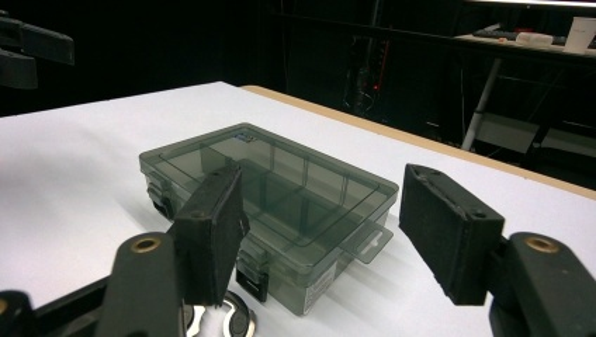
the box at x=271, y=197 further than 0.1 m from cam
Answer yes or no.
Yes.

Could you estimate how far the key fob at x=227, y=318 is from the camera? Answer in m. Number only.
0.191

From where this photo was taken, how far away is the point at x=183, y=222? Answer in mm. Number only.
67

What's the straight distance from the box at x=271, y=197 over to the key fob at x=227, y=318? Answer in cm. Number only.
10.9

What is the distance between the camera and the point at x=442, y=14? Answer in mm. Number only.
1673

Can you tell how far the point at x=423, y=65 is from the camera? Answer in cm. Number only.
187.1

